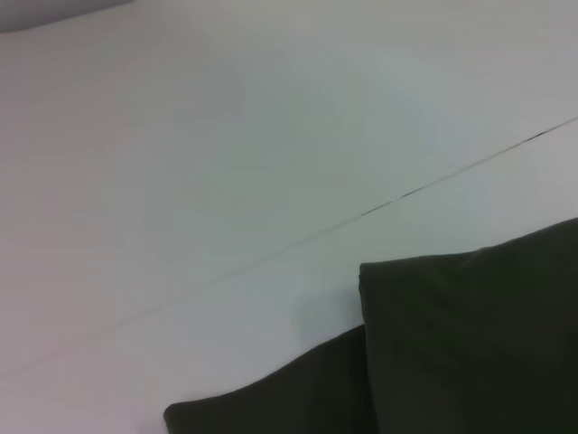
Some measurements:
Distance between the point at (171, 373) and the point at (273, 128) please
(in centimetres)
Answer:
23.6 centimetres.
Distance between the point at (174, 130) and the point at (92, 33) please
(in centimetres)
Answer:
31.3 centimetres.
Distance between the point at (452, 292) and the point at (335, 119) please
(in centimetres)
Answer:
22.2 centimetres.
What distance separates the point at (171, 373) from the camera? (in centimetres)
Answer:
26.0 centimetres.
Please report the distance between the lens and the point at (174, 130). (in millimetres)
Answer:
456 millimetres.
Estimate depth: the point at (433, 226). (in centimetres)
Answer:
32.3 centimetres.
